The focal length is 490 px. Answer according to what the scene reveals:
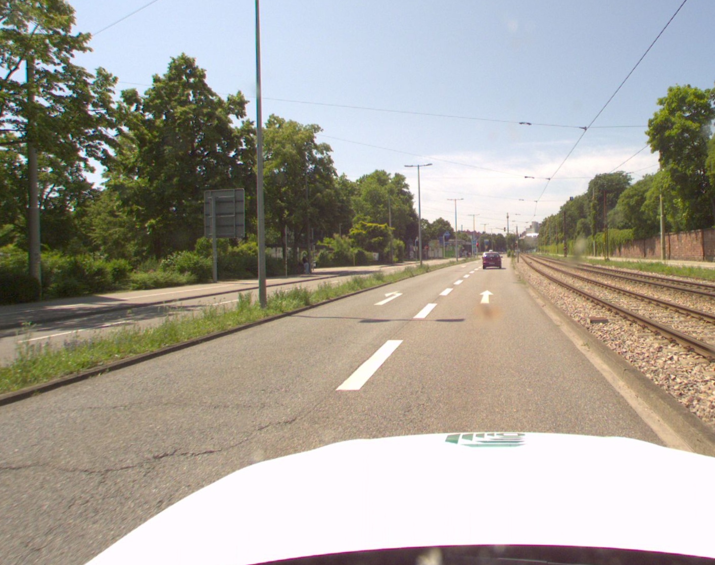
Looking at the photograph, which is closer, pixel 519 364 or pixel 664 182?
pixel 519 364

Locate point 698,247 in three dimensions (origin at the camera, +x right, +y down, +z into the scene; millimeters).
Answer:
(24976, -2388, 31286)

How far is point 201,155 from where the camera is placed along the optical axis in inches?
1766

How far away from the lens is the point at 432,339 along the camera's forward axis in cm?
826

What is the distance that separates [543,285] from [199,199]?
29.4 meters

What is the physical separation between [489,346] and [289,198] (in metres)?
42.8

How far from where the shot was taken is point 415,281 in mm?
26894

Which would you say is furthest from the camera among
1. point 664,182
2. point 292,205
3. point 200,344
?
point 292,205

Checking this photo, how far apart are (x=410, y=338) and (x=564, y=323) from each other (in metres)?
3.28

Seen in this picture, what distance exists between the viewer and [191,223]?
4061 cm

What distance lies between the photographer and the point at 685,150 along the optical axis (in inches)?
1220

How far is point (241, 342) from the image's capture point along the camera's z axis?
9.05m

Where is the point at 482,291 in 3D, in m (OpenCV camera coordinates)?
(4.78, 0.37, 18.07)

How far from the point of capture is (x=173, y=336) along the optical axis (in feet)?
30.3

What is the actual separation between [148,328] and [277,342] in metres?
2.94

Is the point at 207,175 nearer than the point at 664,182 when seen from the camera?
No

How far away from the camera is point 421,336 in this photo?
8.61 meters

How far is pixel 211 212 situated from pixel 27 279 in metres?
12.0

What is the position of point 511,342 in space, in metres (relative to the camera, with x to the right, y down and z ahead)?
(2.47, 0.97, 7.57)

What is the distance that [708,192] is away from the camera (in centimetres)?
3106

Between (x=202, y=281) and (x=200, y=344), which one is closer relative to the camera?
(x=200, y=344)

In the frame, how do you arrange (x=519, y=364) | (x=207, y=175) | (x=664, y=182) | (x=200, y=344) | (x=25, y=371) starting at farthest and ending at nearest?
(x=207, y=175)
(x=664, y=182)
(x=200, y=344)
(x=25, y=371)
(x=519, y=364)

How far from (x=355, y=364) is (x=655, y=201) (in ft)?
140
